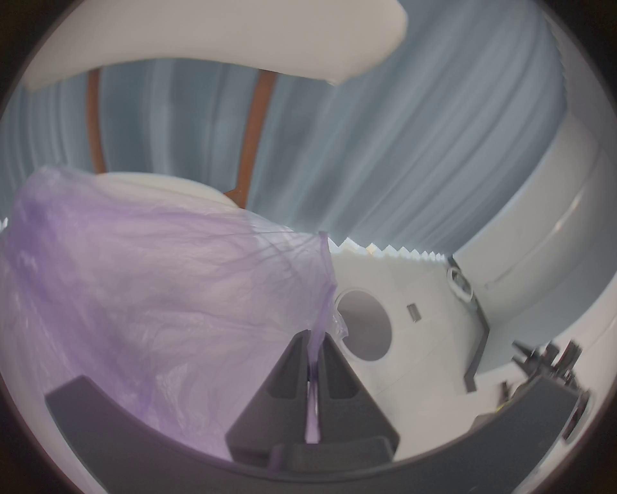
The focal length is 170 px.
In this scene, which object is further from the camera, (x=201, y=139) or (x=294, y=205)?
(x=294, y=205)

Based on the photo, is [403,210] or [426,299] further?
[426,299]

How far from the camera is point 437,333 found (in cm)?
89.2

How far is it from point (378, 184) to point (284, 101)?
49.2 centimetres

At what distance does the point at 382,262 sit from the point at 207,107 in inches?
46.80

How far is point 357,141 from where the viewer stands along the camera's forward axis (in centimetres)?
48.1

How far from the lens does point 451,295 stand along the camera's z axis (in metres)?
1.30

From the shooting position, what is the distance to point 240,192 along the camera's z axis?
30.2cm

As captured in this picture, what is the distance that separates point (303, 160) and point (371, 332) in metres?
0.59

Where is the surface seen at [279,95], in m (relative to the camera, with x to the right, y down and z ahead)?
(-0.075, -0.389, 0.330)

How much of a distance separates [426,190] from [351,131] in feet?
1.97

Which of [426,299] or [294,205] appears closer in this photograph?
[294,205]

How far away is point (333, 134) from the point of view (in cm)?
47.1

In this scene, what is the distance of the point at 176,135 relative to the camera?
289 mm

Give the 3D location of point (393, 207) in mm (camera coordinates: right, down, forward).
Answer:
(443, -212, 799)

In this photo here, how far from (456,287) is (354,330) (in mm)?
1523

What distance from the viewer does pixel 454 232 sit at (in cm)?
121.7

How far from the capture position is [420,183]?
0.68 meters

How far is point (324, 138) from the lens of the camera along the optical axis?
0.44m

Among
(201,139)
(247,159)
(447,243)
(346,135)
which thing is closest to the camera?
(247,159)

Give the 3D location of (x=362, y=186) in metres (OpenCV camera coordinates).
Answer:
(0.238, -0.273, 0.698)

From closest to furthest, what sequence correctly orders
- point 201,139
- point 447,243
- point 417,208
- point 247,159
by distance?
point 247,159, point 201,139, point 417,208, point 447,243

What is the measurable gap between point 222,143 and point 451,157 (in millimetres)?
911
